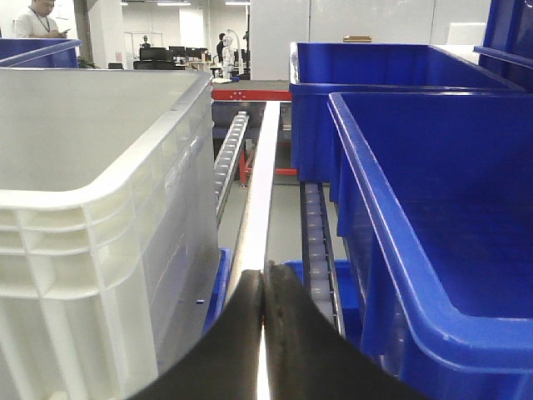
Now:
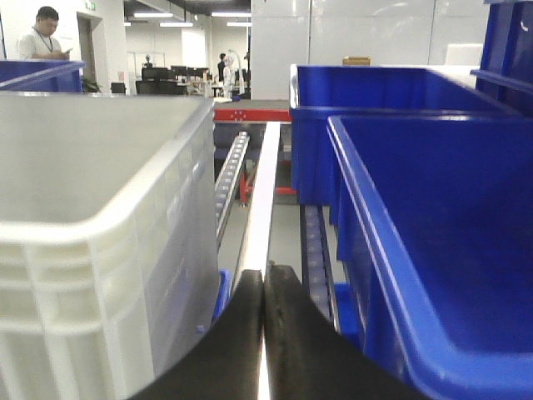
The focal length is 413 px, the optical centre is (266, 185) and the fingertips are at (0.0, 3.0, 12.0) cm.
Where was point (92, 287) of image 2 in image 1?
[89, 254]
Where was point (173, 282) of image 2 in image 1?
[173, 257]
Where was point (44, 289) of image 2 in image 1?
[39, 255]
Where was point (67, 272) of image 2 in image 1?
[62, 239]
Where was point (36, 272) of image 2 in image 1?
[30, 238]
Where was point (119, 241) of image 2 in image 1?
[115, 209]
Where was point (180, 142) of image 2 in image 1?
[177, 113]
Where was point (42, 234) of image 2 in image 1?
[34, 200]
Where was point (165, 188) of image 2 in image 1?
[163, 158]
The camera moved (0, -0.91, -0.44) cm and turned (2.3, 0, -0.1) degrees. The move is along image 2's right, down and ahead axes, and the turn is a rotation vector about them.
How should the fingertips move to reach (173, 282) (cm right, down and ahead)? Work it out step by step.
Same point in image 1: (173, 257)
Lens distortion: small
Without the rotation = (173, 257) rotated by (-2.3, 0, 0.1) degrees = (172, 274)
Shift in y = 274 - 282 = -8 px, too small to triangulate
Depth ≈ 29.3 cm
Right of the camera = (x - centre x) · depth / focal length = (173 - 266) · 29.3 / 413 = -6.6 cm
Down from the camera = (y - centre y) · depth / focal length = (282 - 185) · 29.3 / 413 = 6.9 cm
Offset = (right, down, depth) - fingertips = (-6.6, 6.9, 29.3) - (0.0, 3.0, 12.0) = (-6.6, 3.9, 17.3) cm
Between the fingers? no
